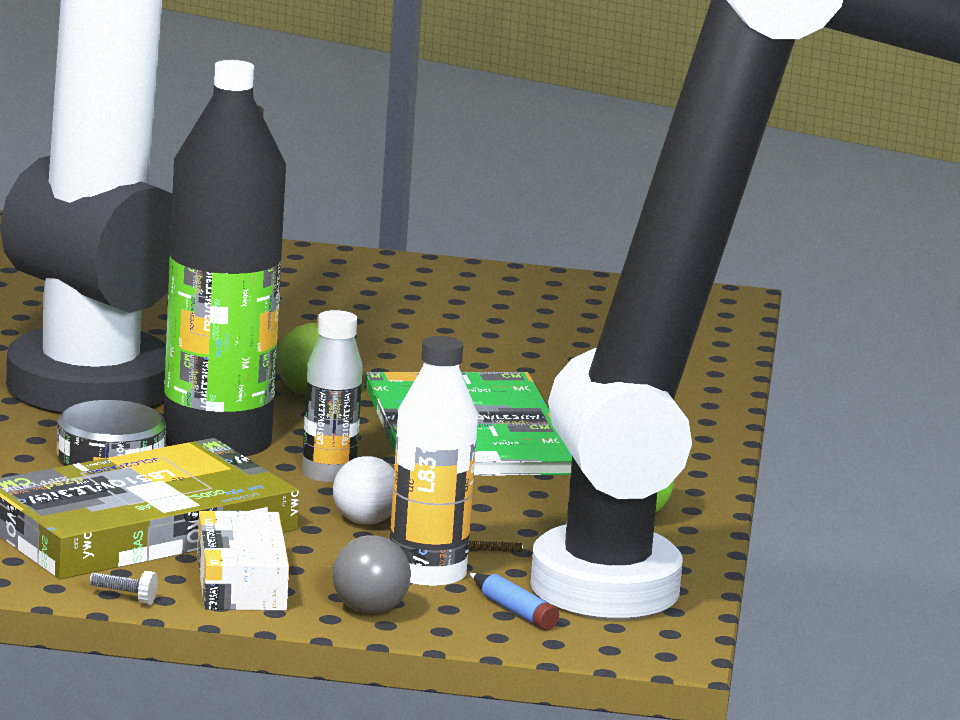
quick q: the spot at pixel (x=526, y=411) under 7 meters from the cam?
Yes
Camera distance of the spot at pixel (x=458, y=511)?
2.67 meters
Which object, the spot at pixel (x=17, y=651) or the bottle at (x=332, y=398), has more distance to the camera?
The spot at pixel (x=17, y=651)
how far away is the can at (x=107, y=430) from the camera in this shot
2.83 meters
